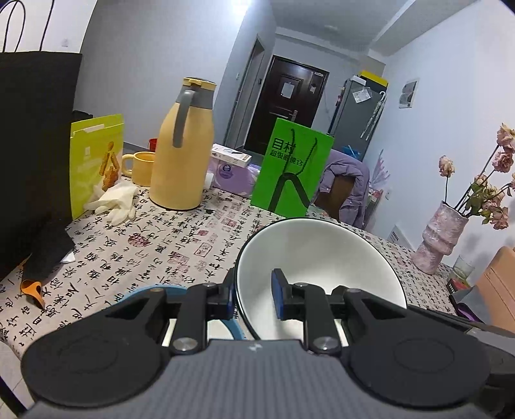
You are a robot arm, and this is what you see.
The longest side of the green bag at (297, 151) is approximately 275 mm.
Along the camera's viewing axis, the yellow thermos jug at (186, 134) is 502 mm out.
The true width of the green bag at (297, 151) is 175 mm.
The distance between the camera and the white bowl at (322, 253) comes out to 179 mm.
